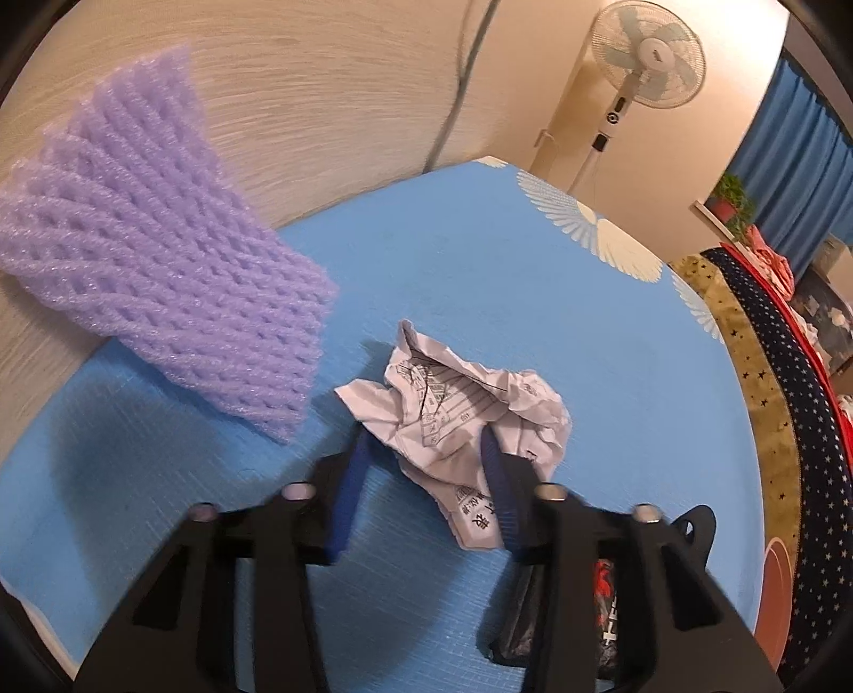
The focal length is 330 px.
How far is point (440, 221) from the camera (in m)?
0.250
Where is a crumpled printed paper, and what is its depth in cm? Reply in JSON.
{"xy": [458, 404], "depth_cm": 13.3}
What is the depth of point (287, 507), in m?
0.070
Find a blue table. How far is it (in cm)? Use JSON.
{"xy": [480, 255], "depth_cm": 24.2}
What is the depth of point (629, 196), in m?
1.166
